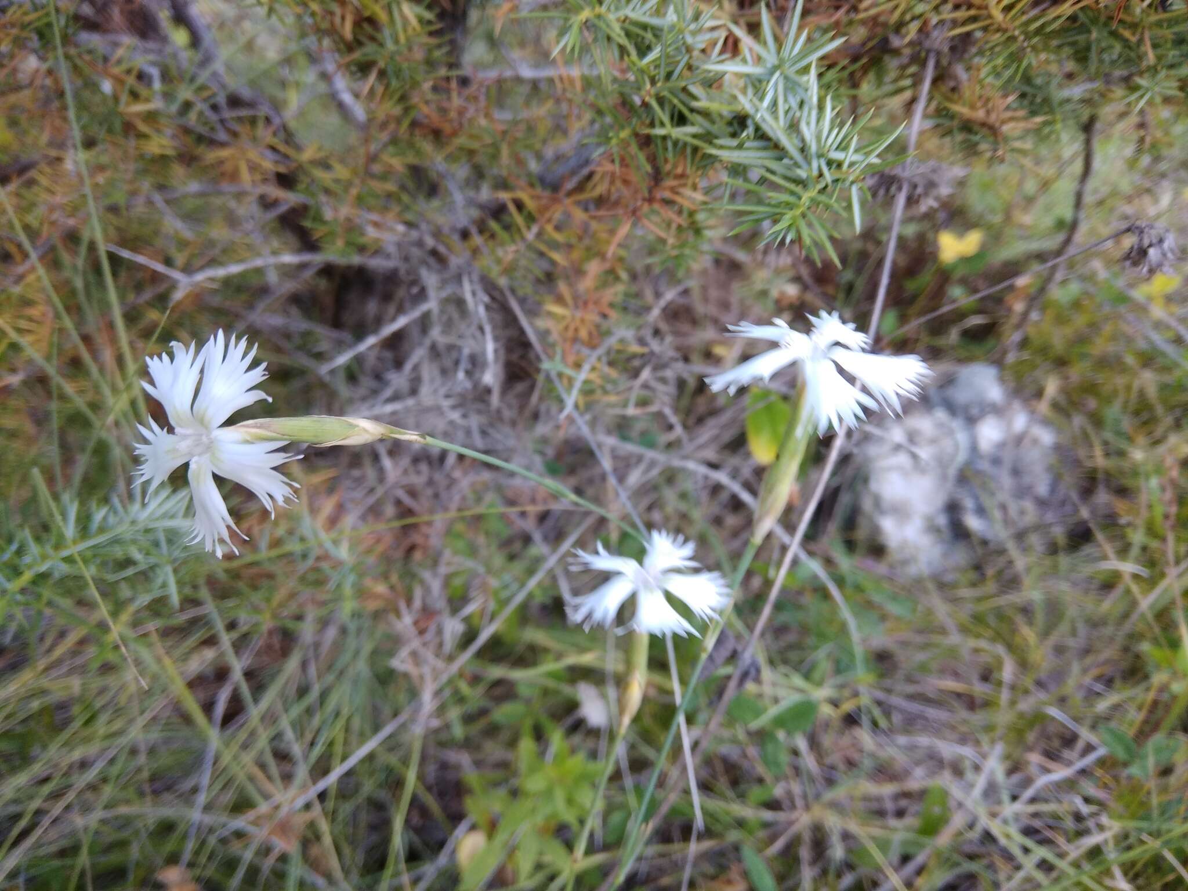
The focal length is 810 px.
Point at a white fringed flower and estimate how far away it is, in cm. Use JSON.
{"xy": [210, 434], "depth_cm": 12.6}
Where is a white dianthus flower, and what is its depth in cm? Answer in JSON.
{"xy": [825, 367], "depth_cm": 12.8}
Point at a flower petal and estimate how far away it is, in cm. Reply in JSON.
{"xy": [209, 509], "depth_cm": 13.0}
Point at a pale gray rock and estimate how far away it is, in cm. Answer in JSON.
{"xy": [961, 475], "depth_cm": 26.4}
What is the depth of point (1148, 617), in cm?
22.3
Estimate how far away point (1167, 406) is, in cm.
25.1
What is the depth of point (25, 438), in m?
0.216
